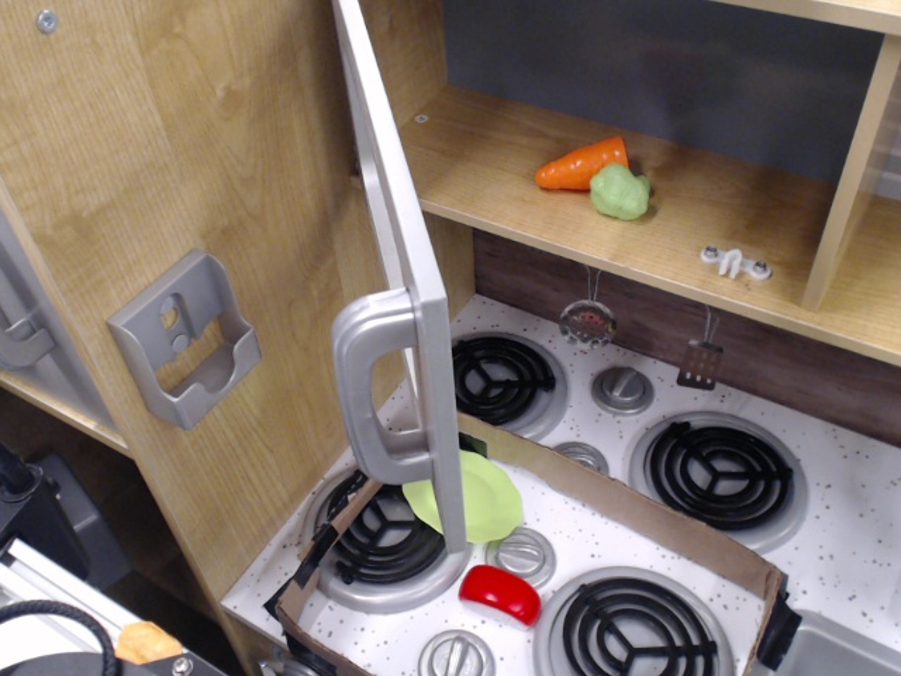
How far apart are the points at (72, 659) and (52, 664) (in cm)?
0.6
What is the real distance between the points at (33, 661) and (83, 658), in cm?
1.7
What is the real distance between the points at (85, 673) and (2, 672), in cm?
2.8
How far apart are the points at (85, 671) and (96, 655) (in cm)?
0.6
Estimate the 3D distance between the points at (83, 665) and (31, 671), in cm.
1.7
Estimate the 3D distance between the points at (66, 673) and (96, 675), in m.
0.010
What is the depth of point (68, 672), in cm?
27.8
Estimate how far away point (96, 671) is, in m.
0.278
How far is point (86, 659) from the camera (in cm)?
28.1
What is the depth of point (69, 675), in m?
0.278
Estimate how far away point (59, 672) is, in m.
0.278
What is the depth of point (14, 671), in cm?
28.0
